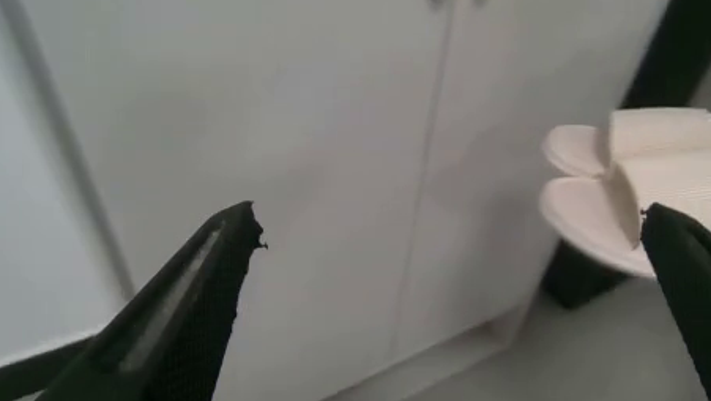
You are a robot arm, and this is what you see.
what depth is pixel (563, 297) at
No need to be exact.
roughly 97 cm
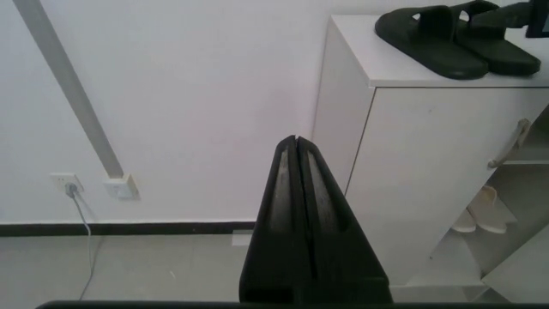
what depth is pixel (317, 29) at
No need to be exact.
roughly 61 cm
